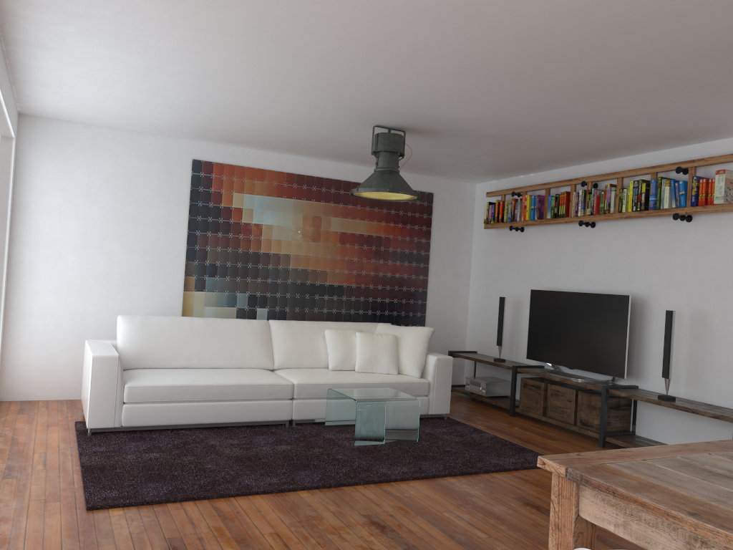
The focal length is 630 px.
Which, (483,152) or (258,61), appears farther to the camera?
(483,152)

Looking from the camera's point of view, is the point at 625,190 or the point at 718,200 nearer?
the point at 718,200

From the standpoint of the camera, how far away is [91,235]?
5.81m

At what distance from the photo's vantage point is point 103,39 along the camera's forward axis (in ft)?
11.7

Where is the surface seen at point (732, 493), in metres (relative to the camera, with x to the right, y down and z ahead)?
(1.00, 0.60, 1.73)

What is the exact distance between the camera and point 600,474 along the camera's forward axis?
1.83 metres

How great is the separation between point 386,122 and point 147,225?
2.57m

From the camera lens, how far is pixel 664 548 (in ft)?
5.35

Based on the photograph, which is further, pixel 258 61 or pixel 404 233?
pixel 404 233

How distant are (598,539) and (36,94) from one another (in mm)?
4886

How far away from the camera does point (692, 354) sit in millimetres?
4973

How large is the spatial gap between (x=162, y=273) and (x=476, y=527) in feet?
13.1

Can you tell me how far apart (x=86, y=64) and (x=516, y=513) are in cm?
377

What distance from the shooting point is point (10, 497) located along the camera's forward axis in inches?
130

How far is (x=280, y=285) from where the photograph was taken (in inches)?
260

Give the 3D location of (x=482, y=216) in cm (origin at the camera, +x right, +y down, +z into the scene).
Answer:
(138, -69, 753)

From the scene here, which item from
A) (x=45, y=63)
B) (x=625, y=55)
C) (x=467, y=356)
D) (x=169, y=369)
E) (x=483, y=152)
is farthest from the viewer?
(x=467, y=356)

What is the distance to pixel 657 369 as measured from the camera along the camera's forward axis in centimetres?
525

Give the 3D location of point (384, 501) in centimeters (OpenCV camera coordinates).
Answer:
(10, 129, 362)

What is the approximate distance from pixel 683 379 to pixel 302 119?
3.67 metres

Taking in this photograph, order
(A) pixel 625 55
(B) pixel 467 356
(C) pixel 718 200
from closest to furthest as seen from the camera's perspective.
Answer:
(A) pixel 625 55
(C) pixel 718 200
(B) pixel 467 356

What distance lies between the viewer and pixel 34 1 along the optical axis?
3101 mm

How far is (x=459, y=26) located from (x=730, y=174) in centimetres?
275
